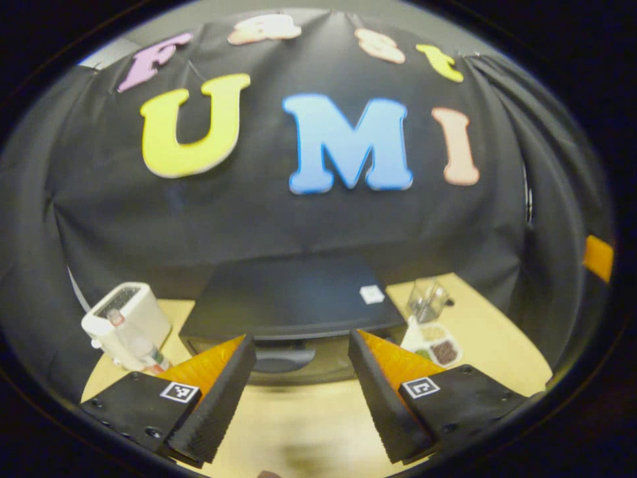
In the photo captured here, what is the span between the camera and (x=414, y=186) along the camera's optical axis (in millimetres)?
631

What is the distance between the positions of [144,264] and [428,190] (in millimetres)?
1037

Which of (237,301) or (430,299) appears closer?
(237,301)

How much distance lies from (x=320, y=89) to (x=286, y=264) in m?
0.574

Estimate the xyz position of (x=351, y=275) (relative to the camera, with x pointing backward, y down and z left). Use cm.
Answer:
(-41.6, 8.3, -6.7)

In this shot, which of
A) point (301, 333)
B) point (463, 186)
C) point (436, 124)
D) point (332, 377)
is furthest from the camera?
point (463, 186)

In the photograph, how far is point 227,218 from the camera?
56.9cm

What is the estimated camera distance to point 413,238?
69.4 centimetres

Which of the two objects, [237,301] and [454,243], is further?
[454,243]

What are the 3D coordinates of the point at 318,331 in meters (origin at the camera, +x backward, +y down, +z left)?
(-0.263, 0.142, -0.002)

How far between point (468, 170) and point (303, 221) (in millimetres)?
683

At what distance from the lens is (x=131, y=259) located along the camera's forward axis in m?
0.540

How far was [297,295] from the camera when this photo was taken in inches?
13.90

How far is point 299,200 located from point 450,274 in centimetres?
71.6

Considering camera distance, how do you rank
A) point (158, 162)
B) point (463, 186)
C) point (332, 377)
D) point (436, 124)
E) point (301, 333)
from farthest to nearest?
point (463, 186), point (436, 124), point (158, 162), point (332, 377), point (301, 333)

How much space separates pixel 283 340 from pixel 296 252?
0.406 m

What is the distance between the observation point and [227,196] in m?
0.548

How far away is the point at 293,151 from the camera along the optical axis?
0.541 m

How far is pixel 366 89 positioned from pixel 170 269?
0.937 m

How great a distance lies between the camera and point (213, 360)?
0.094m

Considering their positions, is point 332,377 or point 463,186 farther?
point 463,186

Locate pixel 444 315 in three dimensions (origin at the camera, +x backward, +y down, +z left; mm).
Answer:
(-485, 235, -360)

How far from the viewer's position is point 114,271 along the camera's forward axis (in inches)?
20.90
